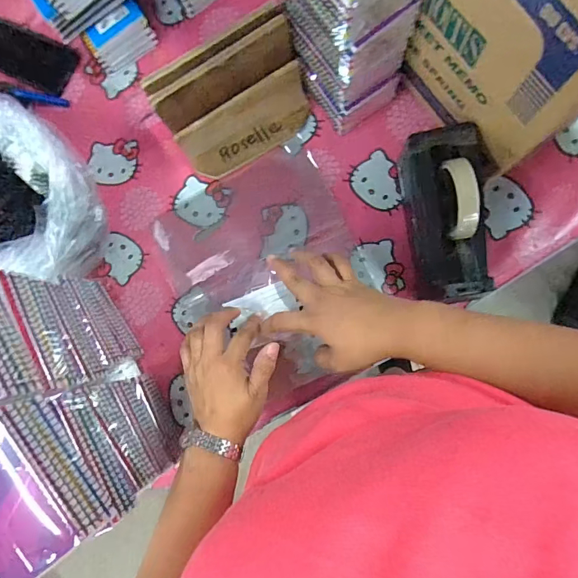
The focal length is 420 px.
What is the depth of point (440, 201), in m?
0.471
